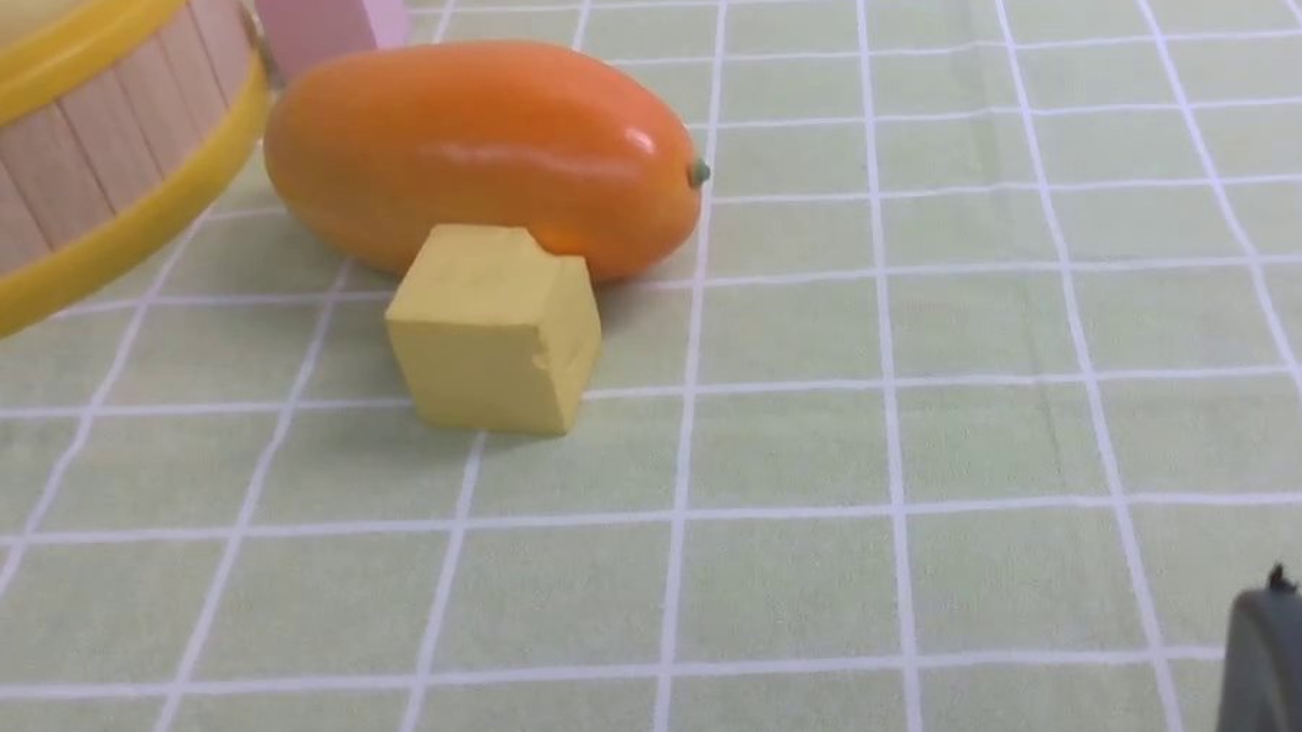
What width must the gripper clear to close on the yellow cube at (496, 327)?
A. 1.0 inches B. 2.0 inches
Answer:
B. 2.0 inches
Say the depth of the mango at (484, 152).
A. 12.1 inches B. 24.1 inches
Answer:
A. 12.1 inches
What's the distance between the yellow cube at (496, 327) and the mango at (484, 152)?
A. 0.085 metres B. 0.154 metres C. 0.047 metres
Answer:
C. 0.047 metres
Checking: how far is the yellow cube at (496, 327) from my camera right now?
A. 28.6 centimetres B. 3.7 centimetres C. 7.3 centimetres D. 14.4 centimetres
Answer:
A. 28.6 centimetres
